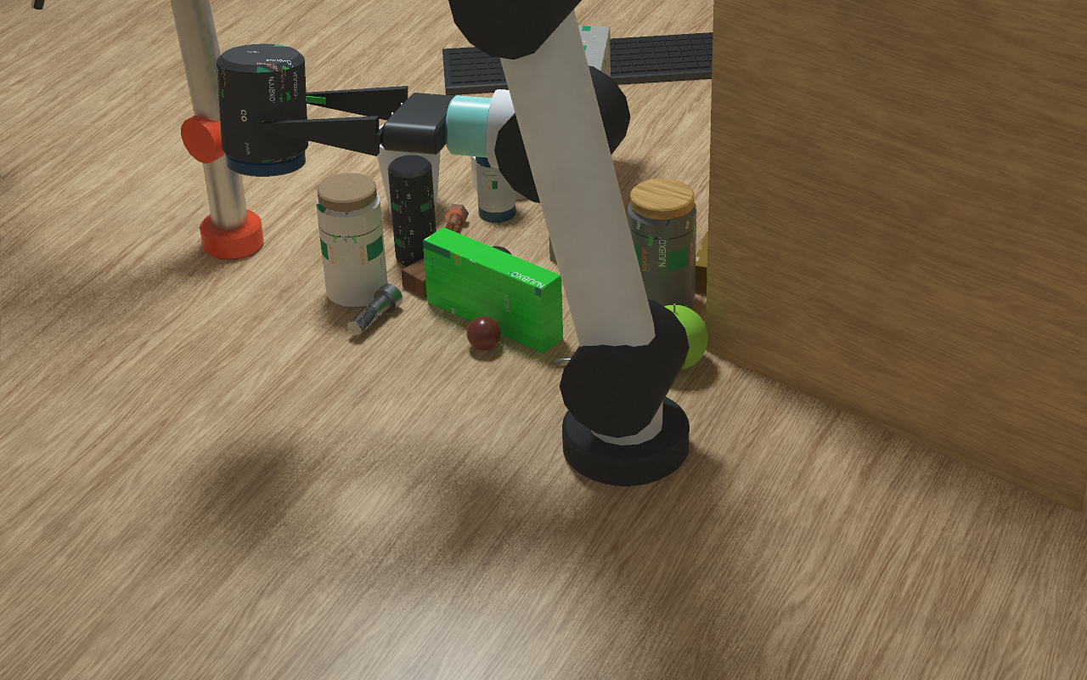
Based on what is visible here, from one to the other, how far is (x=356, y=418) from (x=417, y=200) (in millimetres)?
326

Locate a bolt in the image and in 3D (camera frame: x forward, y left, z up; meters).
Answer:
(456, 217), at (2.347, 0.111, 0.156)

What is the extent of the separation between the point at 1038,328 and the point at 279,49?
31.99 inches

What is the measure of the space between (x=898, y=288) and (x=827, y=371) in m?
0.16

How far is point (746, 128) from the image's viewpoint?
192.6cm

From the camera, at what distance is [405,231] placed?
225.5 centimetres

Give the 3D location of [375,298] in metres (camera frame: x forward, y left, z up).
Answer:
(2.188, 0.199, 0.049)

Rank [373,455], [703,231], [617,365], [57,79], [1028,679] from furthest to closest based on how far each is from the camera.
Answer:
[57,79] > [703,231] > [373,455] > [617,365] > [1028,679]

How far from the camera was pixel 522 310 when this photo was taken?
2113 mm

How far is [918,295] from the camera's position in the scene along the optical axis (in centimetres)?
187.5

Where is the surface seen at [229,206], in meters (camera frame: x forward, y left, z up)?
(2.287, 0.389, 0.165)

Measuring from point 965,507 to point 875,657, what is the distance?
0.801 feet

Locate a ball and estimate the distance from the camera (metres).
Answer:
(483, 333), 2.108 metres

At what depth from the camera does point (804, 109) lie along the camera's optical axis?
1862mm

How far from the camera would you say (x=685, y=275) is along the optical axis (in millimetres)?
2144

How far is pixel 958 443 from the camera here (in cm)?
193.0

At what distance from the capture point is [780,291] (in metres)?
2.00

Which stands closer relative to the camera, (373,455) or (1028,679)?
(1028,679)

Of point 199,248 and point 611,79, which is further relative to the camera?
point 199,248
